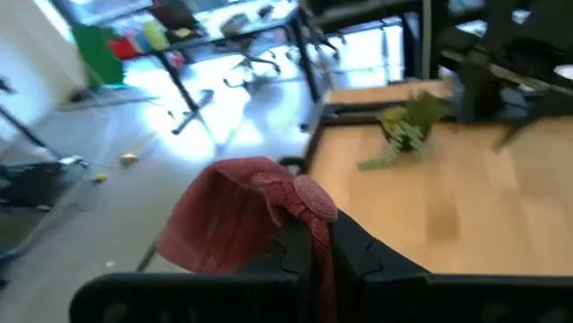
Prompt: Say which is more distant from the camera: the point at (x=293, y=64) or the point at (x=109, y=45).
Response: point at (x=293, y=64)

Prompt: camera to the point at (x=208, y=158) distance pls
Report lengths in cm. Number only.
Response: 241

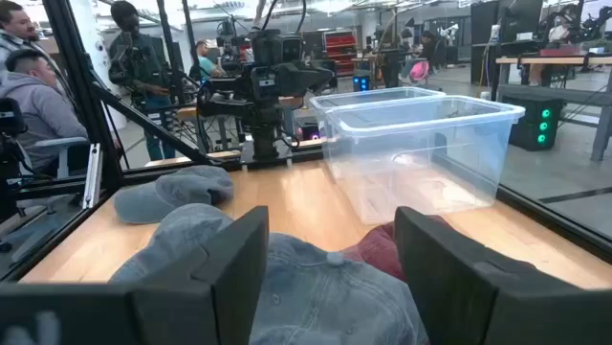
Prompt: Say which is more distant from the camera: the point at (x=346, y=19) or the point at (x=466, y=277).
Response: point at (x=346, y=19)

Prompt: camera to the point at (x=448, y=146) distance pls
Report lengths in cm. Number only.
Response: 41

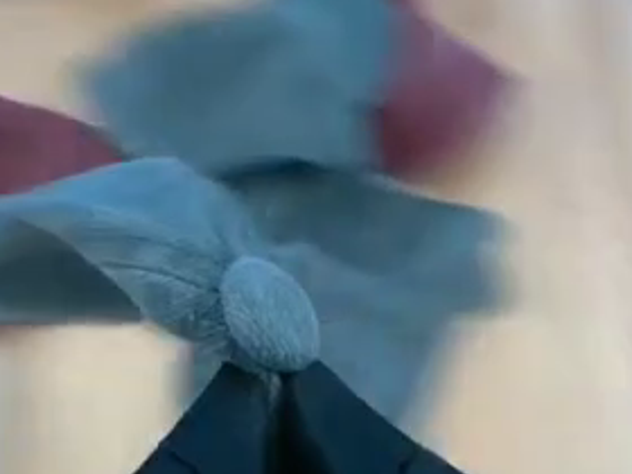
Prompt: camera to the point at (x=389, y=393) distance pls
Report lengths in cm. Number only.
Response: 45

